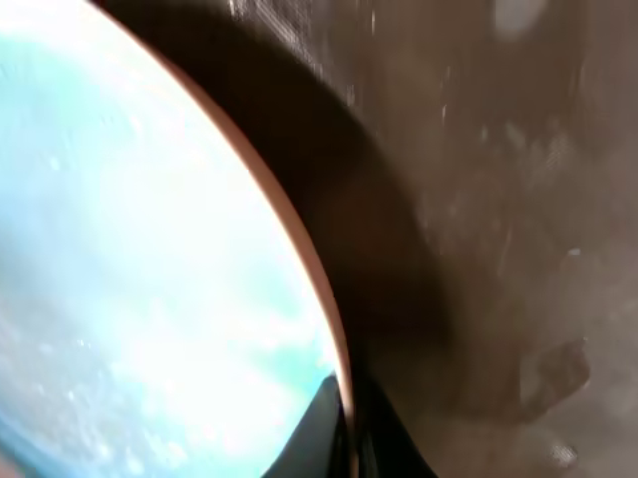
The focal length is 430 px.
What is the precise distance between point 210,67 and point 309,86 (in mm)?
22

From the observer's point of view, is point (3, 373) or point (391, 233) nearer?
point (391, 233)

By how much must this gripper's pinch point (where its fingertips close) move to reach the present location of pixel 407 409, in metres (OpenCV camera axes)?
(0.014, 0.005, 0.005)

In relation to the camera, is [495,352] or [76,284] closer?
[495,352]

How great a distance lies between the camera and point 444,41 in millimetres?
73

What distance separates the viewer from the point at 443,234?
8.3 centimetres

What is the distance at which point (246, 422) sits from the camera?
107mm

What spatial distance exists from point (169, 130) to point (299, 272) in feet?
0.126

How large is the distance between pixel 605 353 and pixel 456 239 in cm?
3.6

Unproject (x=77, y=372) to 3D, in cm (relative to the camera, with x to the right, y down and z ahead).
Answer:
(-6.6, 3.7, 12.4)

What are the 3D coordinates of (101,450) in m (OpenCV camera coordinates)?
(-0.063, 0.062, 0.131)

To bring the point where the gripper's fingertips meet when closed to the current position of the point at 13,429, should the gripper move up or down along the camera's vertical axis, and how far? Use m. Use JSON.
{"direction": "down", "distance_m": 0.026}

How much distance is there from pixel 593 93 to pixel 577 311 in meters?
0.039

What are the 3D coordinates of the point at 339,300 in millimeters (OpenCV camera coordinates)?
(5, 14, 97)

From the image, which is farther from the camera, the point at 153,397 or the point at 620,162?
the point at 153,397

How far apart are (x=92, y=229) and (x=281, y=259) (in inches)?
1.88

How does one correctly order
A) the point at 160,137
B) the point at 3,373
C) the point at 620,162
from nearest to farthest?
the point at 620,162 → the point at 160,137 → the point at 3,373

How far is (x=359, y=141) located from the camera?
0.084 meters

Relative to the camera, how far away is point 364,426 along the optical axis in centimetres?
6.9

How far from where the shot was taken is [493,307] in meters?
0.084

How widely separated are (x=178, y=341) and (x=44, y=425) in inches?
2.61

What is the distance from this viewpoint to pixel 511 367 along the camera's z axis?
3.40 inches

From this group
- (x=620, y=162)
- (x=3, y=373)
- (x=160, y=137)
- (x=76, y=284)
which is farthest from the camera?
(x=3, y=373)

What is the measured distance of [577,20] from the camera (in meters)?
0.064

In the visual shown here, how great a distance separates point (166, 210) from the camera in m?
0.095

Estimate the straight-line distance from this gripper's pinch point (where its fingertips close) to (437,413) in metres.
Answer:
0.021

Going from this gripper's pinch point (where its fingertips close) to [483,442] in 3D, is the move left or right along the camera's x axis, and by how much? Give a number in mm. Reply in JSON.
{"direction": "right", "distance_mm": 30}
